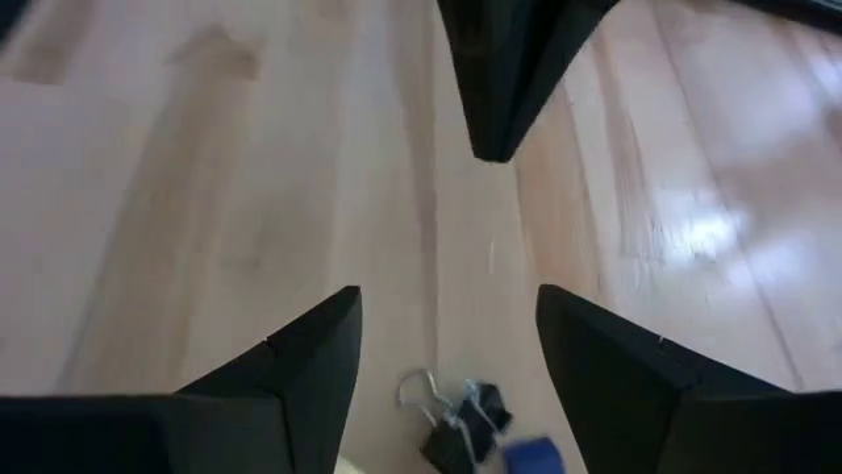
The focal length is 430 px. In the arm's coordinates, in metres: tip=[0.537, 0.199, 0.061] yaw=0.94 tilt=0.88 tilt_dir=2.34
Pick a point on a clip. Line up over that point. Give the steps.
Clip: pixel (453, 415)
Going straight down, the gripper lands at: (409, 368)
Gap right in the image ≈ 0.017 m
Gap up in the image ≈ -0.017 m
Image right, in the arm's axes = (cos(yaw), sin(yaw)) = (cos(0.94), sin(0.94)) = (0.590, 0.808)
Image up, in the arm's axes = (-sin(yaw), cos(yaw)) = (-0.808, 0.590)
Move = gap right × image right + gap up × image up = 0.017 × (0.590, 0.808) + (-0.017) × (-0.808, 0.590) = (0.024, 0.004) m
Target = tip + move = (0.537, 0.199) + (0.024, 0.004) = (0.561, 0.203) m
Distance to move = √(0.024² + 0.004²) = 0.024 m
Lined up to begin with (within 0.02 m)? 0.024 ≥ 0.02, so no
